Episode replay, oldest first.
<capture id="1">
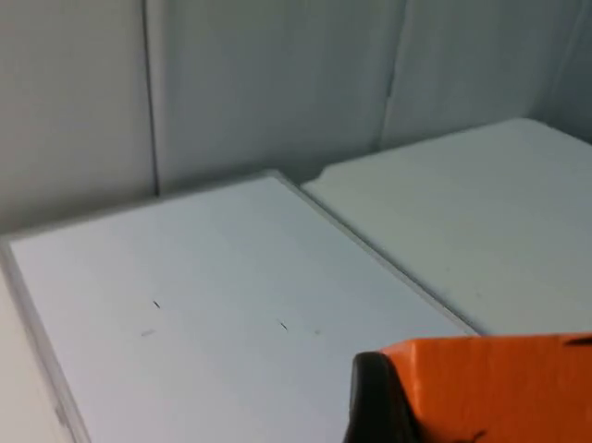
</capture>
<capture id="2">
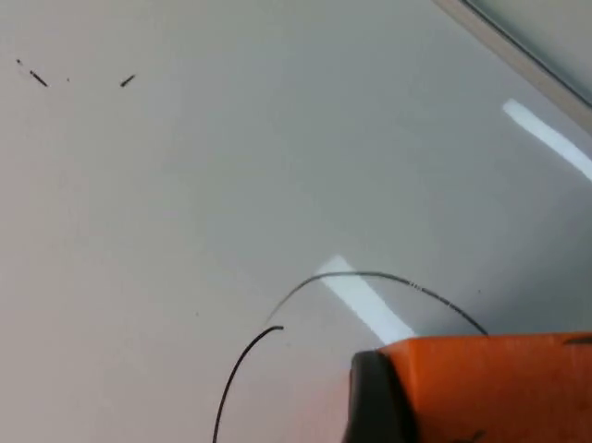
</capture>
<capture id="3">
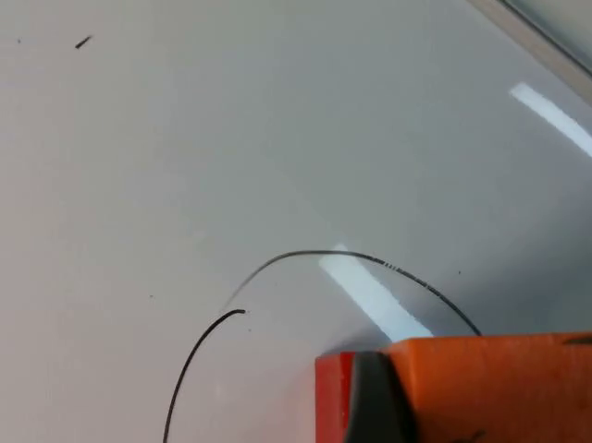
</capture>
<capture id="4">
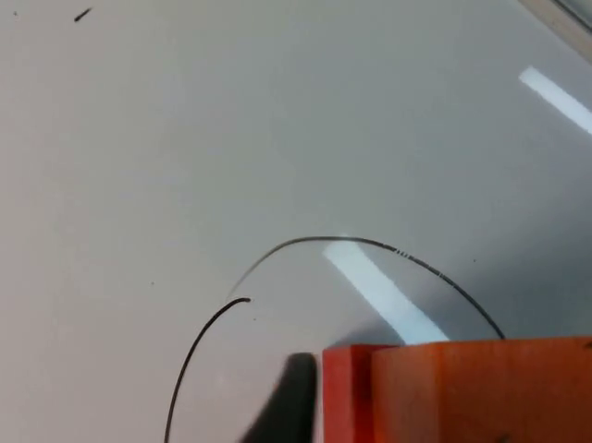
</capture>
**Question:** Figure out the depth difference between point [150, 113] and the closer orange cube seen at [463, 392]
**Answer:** 0.115 m

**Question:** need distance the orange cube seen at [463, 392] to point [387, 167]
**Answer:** 0.132 m

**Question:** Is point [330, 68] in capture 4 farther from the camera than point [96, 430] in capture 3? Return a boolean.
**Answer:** true

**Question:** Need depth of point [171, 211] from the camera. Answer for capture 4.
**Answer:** 0.210 m

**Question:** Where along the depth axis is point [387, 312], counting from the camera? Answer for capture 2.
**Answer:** 0.237 m

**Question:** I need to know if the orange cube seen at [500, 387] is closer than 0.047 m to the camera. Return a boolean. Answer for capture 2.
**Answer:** false

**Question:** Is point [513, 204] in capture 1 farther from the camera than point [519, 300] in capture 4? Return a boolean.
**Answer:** true

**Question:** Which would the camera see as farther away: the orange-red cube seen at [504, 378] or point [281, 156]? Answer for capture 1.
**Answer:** point [281, 156]

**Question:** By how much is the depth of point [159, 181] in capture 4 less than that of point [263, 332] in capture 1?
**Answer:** 0.362 m

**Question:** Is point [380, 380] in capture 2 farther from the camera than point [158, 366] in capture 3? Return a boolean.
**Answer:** false

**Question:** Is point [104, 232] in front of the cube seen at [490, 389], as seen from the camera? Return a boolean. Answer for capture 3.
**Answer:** false

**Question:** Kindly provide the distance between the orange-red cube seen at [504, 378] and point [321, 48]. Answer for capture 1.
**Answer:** 0.752 m

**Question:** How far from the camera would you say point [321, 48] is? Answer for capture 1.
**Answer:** 0.802 m

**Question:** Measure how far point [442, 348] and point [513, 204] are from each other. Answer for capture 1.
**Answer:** 0.795 m

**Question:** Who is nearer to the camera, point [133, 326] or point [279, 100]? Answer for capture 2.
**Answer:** point [133, 326]

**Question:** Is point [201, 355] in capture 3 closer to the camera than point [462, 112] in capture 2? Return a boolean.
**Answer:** true

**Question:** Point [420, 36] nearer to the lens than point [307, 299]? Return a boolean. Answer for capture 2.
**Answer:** false

